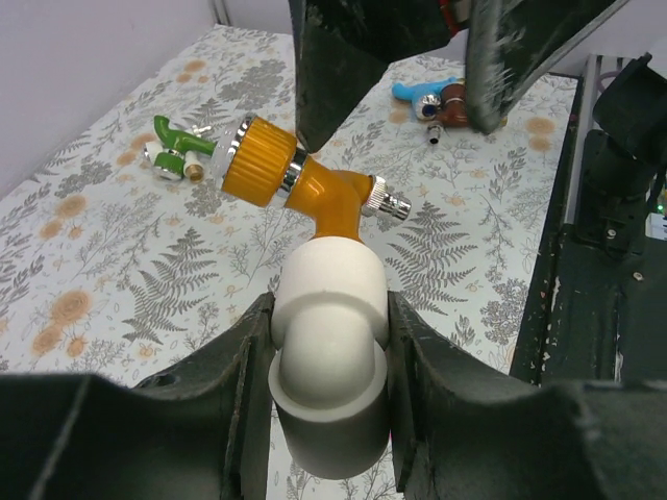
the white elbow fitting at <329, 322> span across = 3.0cm
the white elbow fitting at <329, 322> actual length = 7.2cm
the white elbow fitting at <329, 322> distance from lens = 10.9cm
